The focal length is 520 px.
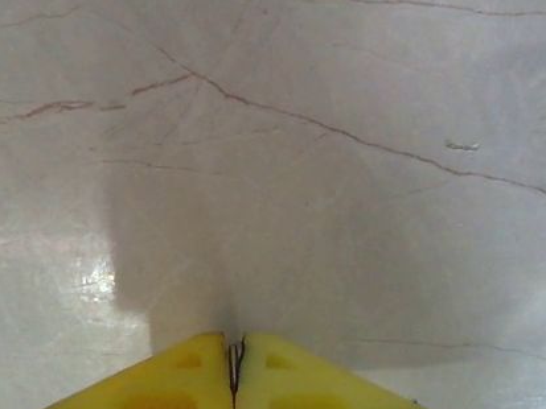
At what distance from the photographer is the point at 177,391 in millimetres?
72

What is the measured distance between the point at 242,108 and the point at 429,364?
0.06 m

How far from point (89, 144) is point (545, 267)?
7.8cm

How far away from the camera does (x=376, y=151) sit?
83 millimetres

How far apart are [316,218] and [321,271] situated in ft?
0.03

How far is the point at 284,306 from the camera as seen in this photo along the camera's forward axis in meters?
0.09

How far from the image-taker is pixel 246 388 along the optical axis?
0.239 feet

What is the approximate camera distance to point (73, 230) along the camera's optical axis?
0.09m

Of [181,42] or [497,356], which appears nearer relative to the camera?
[181,42]

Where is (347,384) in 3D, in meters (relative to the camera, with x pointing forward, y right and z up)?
(0.075, 0.010, -0.025)

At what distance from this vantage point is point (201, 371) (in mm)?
77

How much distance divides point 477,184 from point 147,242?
0.06 metres

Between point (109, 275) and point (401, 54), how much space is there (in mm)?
60

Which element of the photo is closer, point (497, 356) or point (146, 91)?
point (146, 91)

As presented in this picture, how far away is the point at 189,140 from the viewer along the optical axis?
0.266 feet

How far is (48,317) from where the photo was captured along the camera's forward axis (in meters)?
0.09

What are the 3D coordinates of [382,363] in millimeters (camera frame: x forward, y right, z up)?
(100, 20, -29)

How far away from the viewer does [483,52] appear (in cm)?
7.7

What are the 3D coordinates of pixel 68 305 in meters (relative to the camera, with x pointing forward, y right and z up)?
(0.093, -0.037, -0.018)

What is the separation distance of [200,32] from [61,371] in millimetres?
70
